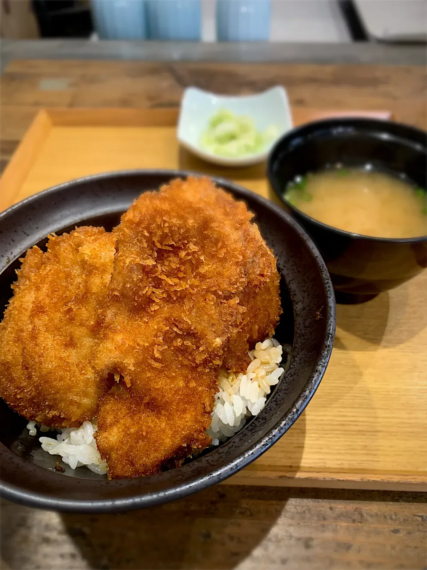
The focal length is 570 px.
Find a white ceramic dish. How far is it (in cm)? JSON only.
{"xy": [239, 105], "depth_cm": 45.8}
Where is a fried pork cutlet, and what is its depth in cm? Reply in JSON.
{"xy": [179, 320], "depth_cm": 24.3}
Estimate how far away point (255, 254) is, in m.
0.25
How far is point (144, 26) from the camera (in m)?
0.61
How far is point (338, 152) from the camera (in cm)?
36.5
